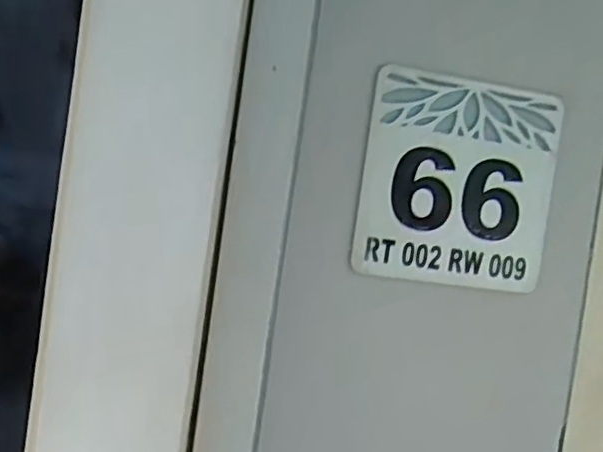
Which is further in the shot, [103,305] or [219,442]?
[219,442]

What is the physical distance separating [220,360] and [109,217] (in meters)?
0.144

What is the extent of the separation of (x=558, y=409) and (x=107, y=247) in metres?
0.376

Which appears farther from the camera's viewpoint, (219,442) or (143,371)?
(219,442)

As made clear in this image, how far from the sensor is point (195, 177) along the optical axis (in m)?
0.336

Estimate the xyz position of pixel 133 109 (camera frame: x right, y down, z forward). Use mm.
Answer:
(-89, -62, 332)

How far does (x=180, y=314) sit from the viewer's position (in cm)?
33.8

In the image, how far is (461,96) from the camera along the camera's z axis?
45.5cm

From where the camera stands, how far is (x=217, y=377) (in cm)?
43.4

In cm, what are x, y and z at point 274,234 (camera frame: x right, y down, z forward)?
(-1.9, 0.6, 43.5)

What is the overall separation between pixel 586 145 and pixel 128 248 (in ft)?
1.168

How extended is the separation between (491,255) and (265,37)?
0.227 metres

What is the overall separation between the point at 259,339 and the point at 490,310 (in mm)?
188

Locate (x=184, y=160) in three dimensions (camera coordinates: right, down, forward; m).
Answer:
(-0.062, -0.035, 0.335)

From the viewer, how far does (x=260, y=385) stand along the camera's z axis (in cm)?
43.9

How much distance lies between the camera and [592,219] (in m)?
0.494

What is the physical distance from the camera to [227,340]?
434 mm

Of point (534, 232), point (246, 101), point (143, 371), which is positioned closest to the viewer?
point (143, 371)

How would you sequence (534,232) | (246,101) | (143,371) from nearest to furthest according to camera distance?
(143,371)
(246,101)
(534,232)

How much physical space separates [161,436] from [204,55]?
0.204m

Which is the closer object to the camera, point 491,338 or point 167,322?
point 167,322

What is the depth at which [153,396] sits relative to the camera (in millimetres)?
338

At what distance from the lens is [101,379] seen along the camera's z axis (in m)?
0.337
